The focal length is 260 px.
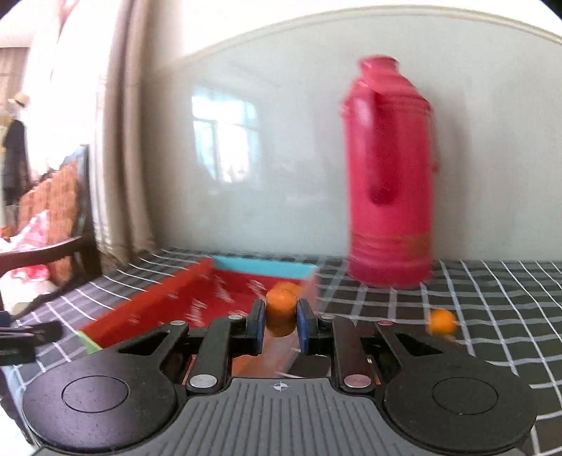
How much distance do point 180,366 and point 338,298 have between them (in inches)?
12.30

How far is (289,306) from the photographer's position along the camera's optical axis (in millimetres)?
122

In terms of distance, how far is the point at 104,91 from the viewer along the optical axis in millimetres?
542

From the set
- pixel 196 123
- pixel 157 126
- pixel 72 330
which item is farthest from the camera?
pixel 157 126

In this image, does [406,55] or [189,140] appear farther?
[189,140]

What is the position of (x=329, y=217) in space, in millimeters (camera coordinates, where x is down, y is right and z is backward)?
(-53, 107, -546)

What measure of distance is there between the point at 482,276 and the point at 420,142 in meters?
0.25

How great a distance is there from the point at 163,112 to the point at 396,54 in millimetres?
650

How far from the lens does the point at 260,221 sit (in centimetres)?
61.8

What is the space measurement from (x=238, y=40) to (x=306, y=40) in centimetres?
18.6

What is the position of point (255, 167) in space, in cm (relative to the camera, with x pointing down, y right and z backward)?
(-17.3, -5.4, -59.1)

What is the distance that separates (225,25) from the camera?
20.86 inches

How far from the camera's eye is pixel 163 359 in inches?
2.52

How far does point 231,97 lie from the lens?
0.57 metres

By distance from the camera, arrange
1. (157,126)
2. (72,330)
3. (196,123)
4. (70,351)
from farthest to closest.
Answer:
(157,126), (196,123), (72,330), (70,351)

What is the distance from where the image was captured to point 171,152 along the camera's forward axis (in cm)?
68.8

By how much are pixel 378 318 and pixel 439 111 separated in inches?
16.10

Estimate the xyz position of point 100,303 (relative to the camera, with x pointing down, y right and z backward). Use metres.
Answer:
(0.107, -0.308, -0.370)

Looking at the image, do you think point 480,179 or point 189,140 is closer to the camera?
point 480,179

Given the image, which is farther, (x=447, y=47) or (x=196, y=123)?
(x=196, y=123)

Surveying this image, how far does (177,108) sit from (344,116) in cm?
51.3

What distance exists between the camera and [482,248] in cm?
41.7

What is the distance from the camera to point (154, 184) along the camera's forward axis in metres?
0.74
